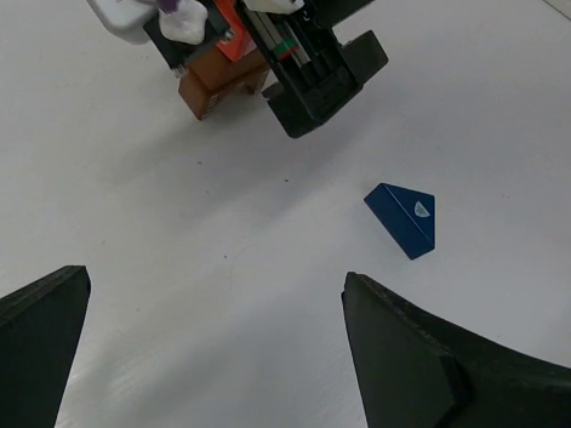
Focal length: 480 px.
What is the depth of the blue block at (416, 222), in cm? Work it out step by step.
True size ≈ 5.1 cm
Edges: (387, 184), (434, 244)
Size in pixels = √((434 - 387)² + (244 - 184)²) = 76 px
Depth = focal length · true size / size in pixels = 480 · 5.1 / 76 = 32.2 cm
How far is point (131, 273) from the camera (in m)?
0.30
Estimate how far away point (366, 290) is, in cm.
12.5
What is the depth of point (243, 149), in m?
0.35
